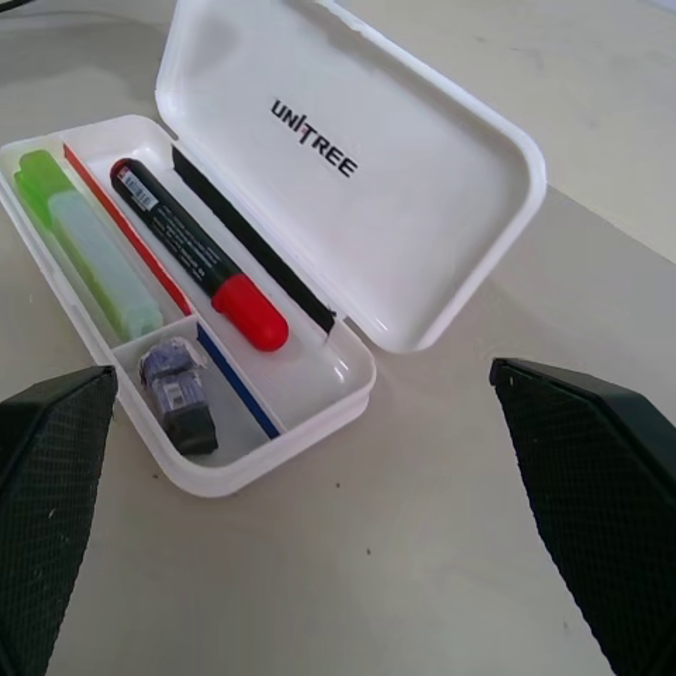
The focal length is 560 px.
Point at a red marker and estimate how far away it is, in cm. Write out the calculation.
Position in the image: (234, 295)
Edge pixels: (185, 268), (214, 241)
Apparent size = sqrt((214 - 185)^2 + (268 - 241)^2) = 40 px
Actual size: about 1.7 cm
Depth = focal length * actual size / apparent size = 560 * 1.7 / 40 = 23.8 cm
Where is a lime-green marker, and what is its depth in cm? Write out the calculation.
Position in the image: (47, 190)
Edge pixels: (68, 258), (105, 231)
Apparent size = sqrt((105 - 68)^2 + (258 - 231)^2) = 46 px
Actual size: about 1.8 cm
Depth = focal length * actual size / apparent size = 560 * 1.8 / 46 = 21.9 cm
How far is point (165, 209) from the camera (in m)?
0.247
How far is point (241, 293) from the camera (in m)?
0.225
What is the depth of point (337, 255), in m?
0.226
